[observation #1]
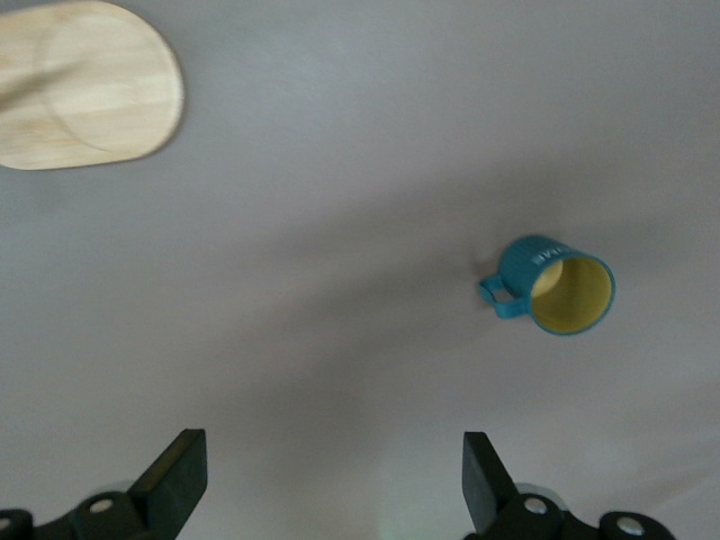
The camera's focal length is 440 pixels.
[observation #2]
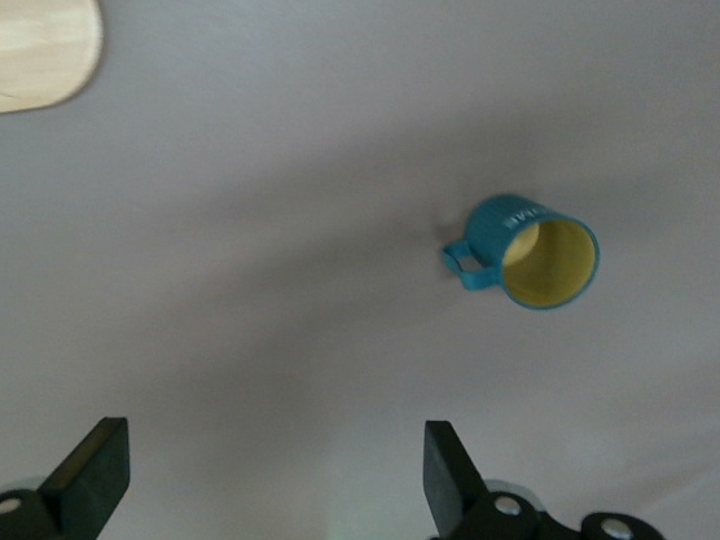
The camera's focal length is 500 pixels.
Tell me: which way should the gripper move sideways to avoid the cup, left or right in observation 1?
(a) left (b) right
a
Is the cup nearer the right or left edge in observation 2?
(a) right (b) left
a
